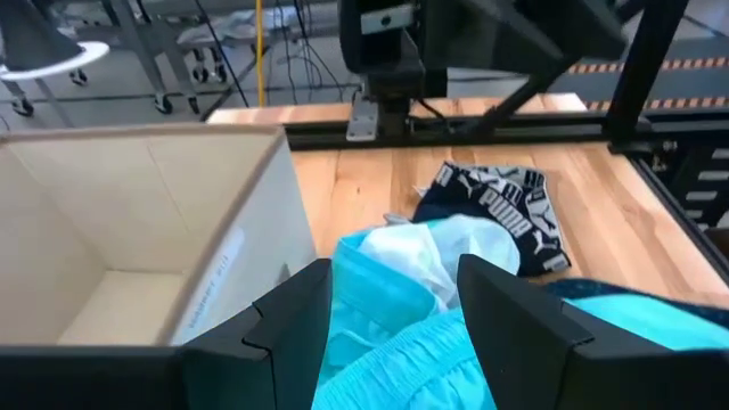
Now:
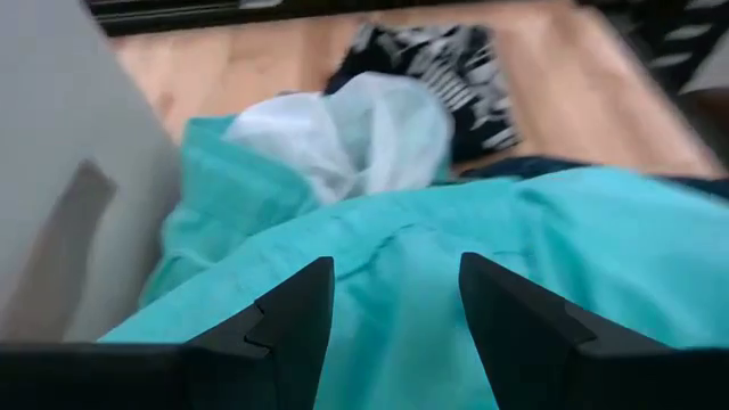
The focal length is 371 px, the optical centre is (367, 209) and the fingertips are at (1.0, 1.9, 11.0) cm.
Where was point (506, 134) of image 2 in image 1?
[559, 259]
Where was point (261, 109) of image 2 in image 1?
[385, 233]
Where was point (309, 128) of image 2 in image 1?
[419, 249]
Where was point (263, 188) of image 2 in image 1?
[397, 293]
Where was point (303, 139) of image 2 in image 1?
[415, 257]
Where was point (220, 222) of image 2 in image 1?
[361, 313]
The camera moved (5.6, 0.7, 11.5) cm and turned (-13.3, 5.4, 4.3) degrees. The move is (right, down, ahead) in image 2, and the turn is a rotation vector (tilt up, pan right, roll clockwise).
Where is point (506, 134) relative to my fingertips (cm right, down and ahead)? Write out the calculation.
In image 1: (559, 259)
Lens distortion: small
Without the rotation = (559, 259) rotated by (13.3, -5.4, -4.3) degrees = (516, 160)
Parallax in y = 160 - 134 = 26 px
Pixels from centre = 160 - 209 = -49 px
Depth = (focal length * move down - pixels from centre * move ahead) / parallax = (371 * 0.7 - (-49) * 11.5) / 26 = (259.7 - (-563.5)) / 26 = 823.2 / 26 = 31.7 cm
Right of the camera = (x - centre x) * depth / focal length = (506 - 367) * 31.7 / 371 = 11.9 cm
Down from the camera = (y - centre y) * depth / focal length = (134 - 209) * 31.7 / 371 = -6.4 cm
Offset = (right, down, depth) - fingertips = (11.9, -6.4, 31.7) - (1.0, 1.9, 11.0) = (10.9, -8.3, 20.7) cm
Between the fingers? no
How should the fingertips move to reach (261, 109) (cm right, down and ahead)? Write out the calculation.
In image 1: (385, 233)
Lens distortion: small
Without the rotation = (385, 233) rotated by (13.3, -5.4, -4.3) degrees = (348, 146)
Parallax in x = 348 - 261 = 87 px
Pixels from centre = 348 - 367 = -19 px
Depth = (focal length * move right - pixels from centre * move ahead) / parallax = (371 * 5.6 - (-19) * 11.5) / 87 = (2077.6 - (-218.5)) / 87 = 2296.1 / 87 = 26.4 cm
Right of the camera = (x - centre x) * depth / focal length = (261 - 367) * 26.4 / 371 = -7.5 cm
Down from the camera = (y - centre y) * depth / focal length = (109 - 209) * 26.4 / 371 = -7.1 cm
Offset = (right, down, depth) - fingertips = (-7.5, -7.1, 26.4) - (1.0, 1.9, 11.0) = (-8.5, -9.0, 15.4) cm
Between the fingers? no
